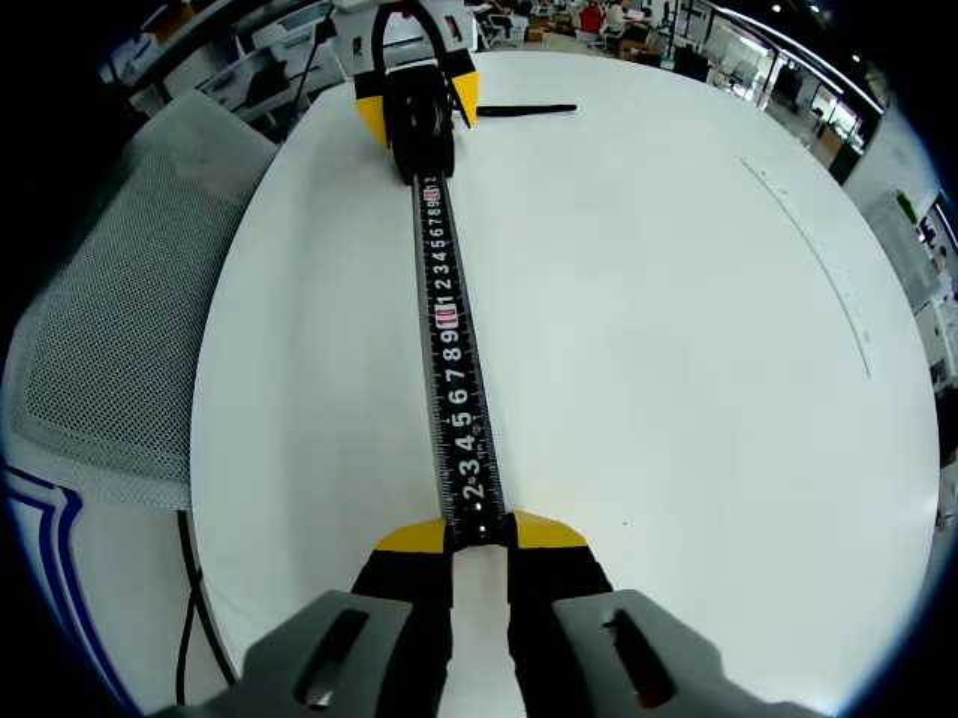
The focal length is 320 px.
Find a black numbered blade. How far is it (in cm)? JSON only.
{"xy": [473, 507], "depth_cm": 11.4}
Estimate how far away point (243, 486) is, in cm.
13.1
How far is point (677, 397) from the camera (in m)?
0.137
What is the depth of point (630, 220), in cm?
17.9
